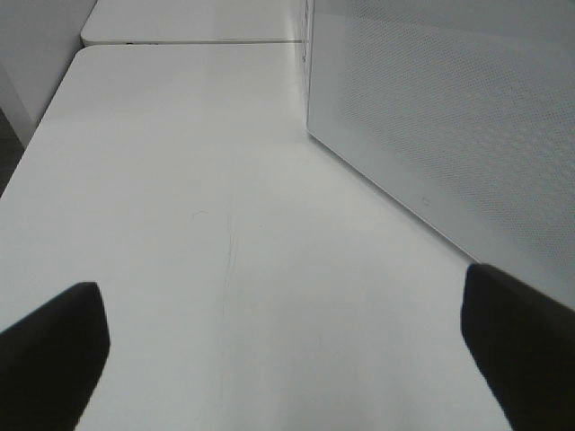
What's the range from the camera to the spot at pixel (133,19)?

approximately 0.762 m

Give me the range from the camera to the spot at pixel (410,251).

approximately 0.438 m

What's the distance from my viewpoint to the spot at pixel (333,20)?

approximately 0.415 m

Which is the far one, the spot at pixel (361,236) or the spot at pixel (476,142)?

the spot at pixel (361,236)

The spot at pixel (179,346) from the spot at pixel (45,285), distance?

approximately 0.143 m

Is the spot at pixel (179,346) at less than 0.29 m from the camera?

no

For this image, determine the depth of the spot at pixel (45,285).

approximately 0.409 m

